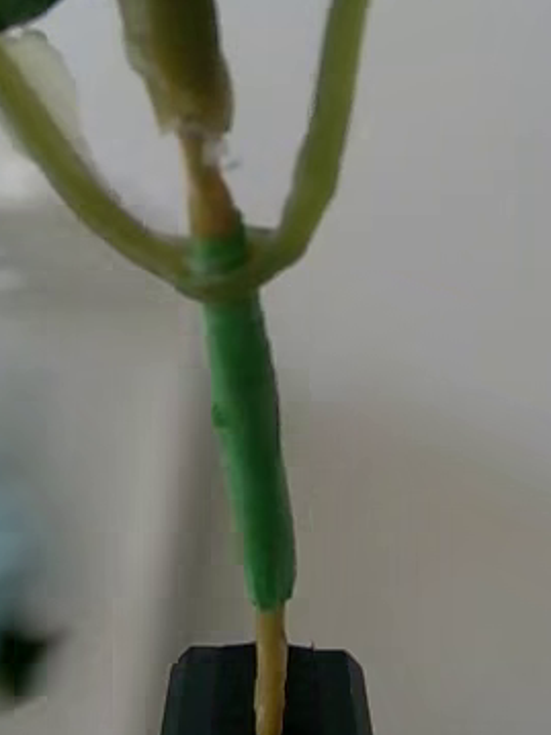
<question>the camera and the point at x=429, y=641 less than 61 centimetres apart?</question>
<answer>Yes</answer>
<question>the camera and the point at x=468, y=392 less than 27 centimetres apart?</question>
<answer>No</answer>
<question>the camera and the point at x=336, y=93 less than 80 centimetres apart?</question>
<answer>Yes</answer>
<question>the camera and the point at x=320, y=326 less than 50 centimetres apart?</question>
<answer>Yes</answer>
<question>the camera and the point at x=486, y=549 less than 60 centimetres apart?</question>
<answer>Yes</answer>
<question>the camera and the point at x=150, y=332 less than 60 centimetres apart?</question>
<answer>Yes</answer>
